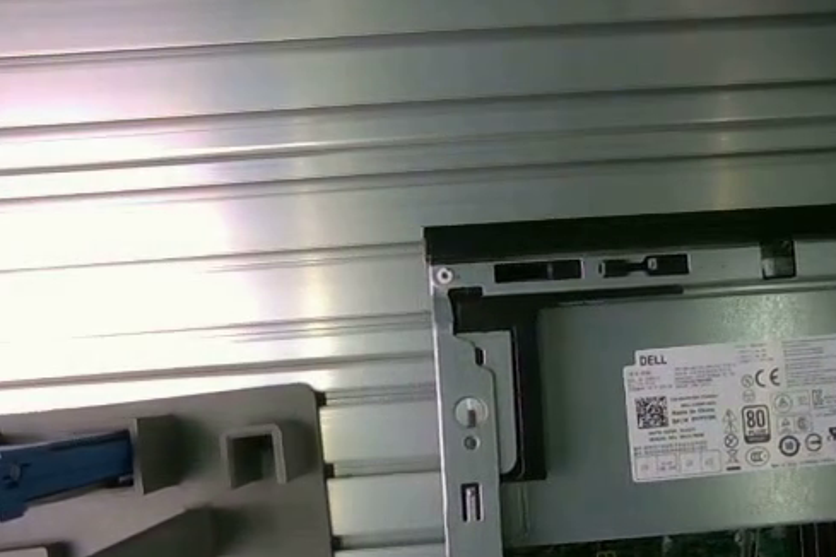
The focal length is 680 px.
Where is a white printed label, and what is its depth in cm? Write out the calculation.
Pixel: (754, 405)
Opposite edges: (737, 343), (749, 471)
Span in pixels = √((749 - 737)² + (471 - 343)²) = 129 px
Actual span ≈ 4.2 cm
Depth = focal length · actual span / span in pixels = 680 · 4.2 / 129 = 22.1 cm
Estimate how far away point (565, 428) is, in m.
0.22
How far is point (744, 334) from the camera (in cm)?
21.9
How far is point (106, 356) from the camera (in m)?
0.37
